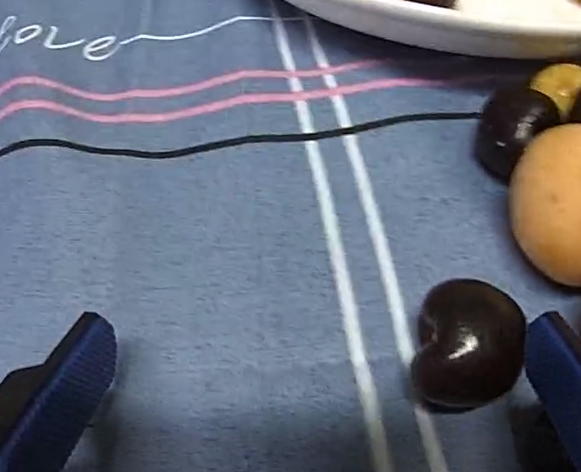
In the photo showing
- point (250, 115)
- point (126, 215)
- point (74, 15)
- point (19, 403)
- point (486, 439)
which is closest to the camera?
point (19, 403)

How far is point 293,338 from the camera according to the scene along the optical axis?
13.4 cm

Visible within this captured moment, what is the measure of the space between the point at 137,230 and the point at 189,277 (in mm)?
24

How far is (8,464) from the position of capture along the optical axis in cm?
6.8

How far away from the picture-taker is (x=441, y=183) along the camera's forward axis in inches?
6.37

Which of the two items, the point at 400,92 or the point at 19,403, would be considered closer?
the point at 19,403

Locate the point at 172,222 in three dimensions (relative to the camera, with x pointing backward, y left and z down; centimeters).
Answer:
(-15.4, 3.6, -0.4)

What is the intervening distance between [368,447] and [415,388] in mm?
20

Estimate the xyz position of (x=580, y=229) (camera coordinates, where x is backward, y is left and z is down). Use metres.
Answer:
(-0.118, -0.074, 0.000)

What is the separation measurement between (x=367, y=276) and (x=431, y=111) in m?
0.072

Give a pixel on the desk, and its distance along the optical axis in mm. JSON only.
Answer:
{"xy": [147, 243], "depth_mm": 150}

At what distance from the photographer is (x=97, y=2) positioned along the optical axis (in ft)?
0.757

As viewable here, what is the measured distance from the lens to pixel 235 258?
14.8 centimetres

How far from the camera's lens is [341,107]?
0.181m

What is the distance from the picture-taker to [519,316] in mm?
116

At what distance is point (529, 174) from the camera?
130 mm

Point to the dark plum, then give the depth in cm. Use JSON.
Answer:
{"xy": [467, 343], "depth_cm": 11.1}

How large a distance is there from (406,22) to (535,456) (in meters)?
0.141

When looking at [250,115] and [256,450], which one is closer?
[256,450]
